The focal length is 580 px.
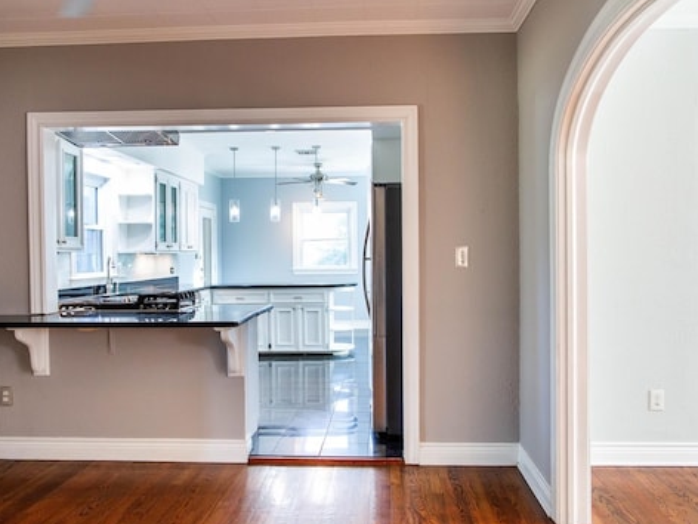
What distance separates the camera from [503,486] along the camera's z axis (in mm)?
3022

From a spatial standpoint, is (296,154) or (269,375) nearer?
(269,375)

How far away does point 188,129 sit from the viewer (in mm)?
3462

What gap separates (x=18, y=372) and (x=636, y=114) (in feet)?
12.8

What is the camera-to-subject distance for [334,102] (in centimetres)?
334

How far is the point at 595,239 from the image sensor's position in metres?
3.31

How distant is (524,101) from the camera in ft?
10.4

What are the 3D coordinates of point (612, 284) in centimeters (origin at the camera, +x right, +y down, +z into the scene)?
(150, 13, 330)

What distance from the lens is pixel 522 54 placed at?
3.19 meters

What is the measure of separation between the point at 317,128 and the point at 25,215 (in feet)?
5.94

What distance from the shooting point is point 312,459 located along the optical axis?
3349 millimetres

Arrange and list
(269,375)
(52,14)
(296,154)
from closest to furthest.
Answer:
1. (52,14)
2. (269,375)
3. (296,154)

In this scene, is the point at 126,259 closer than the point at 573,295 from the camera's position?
No

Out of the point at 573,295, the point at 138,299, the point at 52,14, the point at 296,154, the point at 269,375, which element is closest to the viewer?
the point at 573,295

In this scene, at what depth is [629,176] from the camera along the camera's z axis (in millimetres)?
3287

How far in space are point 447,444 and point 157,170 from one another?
408 centimetres

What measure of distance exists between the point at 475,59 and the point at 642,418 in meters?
2.25

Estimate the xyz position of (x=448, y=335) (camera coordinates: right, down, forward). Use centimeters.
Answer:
(57, 42, 333)

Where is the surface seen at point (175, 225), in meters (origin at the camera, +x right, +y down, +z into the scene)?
(-1.94, -0.40, 6.46)

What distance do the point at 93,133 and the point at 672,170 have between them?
3.43m

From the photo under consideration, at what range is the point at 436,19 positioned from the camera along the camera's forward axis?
10.6 feet

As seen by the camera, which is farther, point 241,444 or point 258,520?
point 241,444

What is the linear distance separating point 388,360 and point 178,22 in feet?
7.95
